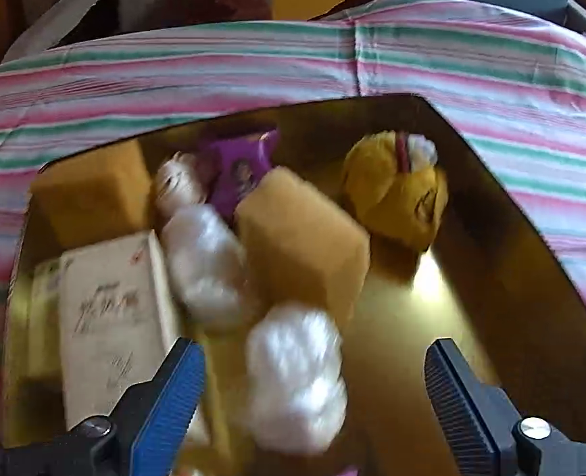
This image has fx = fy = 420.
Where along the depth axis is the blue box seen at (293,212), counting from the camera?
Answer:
Not visible.
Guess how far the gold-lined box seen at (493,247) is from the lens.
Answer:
About 23.7 cm.
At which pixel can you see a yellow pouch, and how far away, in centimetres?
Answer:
(401,193), 23.1 cm
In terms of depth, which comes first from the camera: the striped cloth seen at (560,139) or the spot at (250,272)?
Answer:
The spot at (250,272).
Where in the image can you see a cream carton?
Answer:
(114,316)
